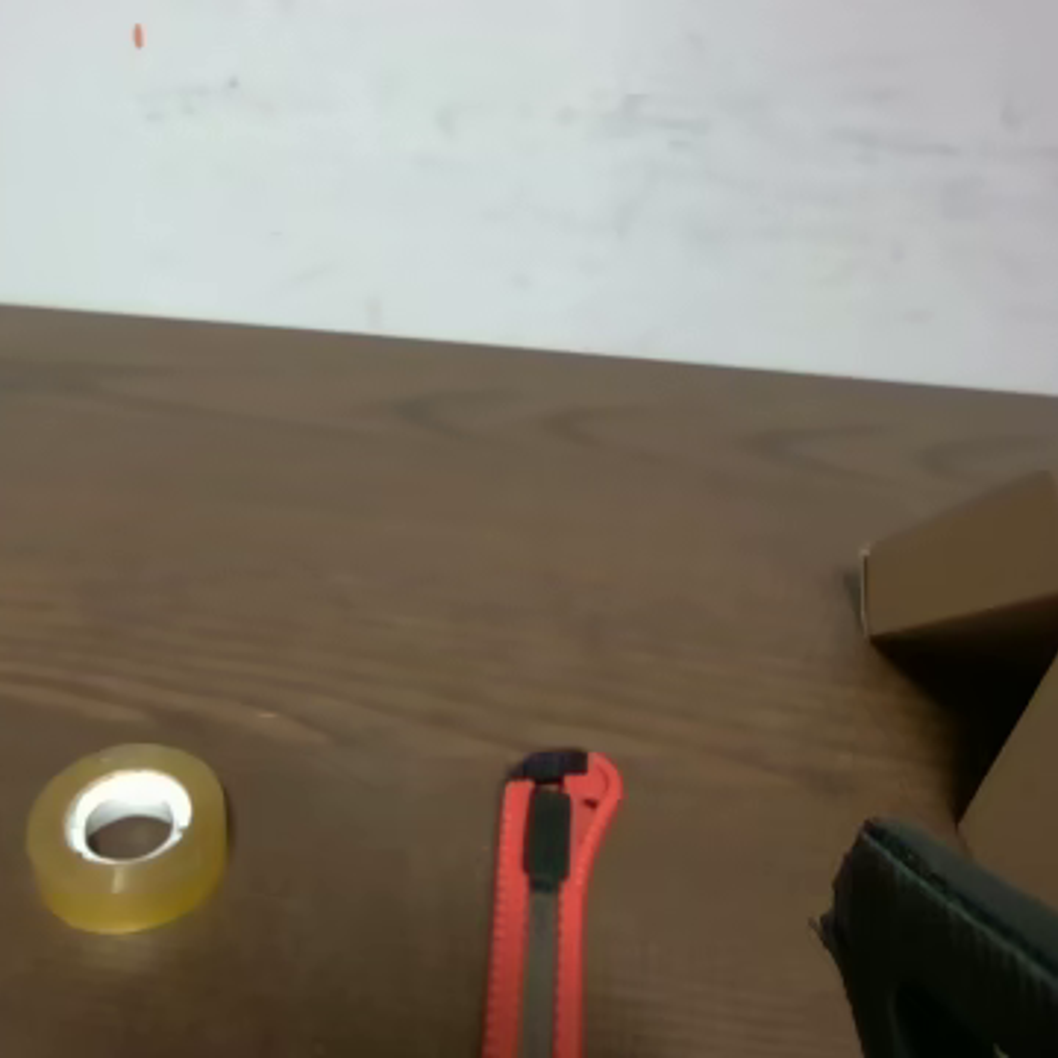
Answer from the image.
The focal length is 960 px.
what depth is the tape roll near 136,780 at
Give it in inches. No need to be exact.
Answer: roughly 11 inches
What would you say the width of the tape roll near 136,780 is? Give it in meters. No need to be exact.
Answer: roughly 0.06 meters
